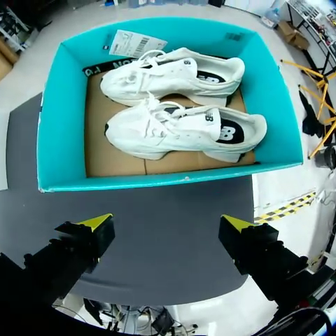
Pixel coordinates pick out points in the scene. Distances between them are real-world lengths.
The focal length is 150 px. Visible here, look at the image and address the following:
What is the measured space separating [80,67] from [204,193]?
417 millimetres

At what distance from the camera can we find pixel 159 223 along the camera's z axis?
0.309 metres

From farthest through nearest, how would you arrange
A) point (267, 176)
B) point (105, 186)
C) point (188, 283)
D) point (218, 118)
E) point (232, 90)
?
point (267, 176)
point (188, 283)
point (232, 90)
point (218, 118)
point (105, 186)

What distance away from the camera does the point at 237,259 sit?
72 mm

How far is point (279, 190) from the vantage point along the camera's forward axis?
109.8cm

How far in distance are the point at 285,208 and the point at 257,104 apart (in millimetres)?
1417

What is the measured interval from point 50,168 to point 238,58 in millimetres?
370

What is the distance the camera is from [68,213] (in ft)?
0.996

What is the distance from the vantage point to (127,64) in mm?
231

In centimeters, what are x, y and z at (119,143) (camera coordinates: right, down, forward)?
(-8.8, -4.5, 25.5)

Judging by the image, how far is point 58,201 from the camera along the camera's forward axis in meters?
0.303

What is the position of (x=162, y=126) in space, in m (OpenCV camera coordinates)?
(-0.009, -0.061, 0.210)

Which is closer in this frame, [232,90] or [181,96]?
[232,90]

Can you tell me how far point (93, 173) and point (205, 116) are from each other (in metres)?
0.255

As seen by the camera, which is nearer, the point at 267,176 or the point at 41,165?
the point at 41,165

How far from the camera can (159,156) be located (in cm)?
29.3

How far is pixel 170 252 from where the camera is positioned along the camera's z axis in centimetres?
30.8
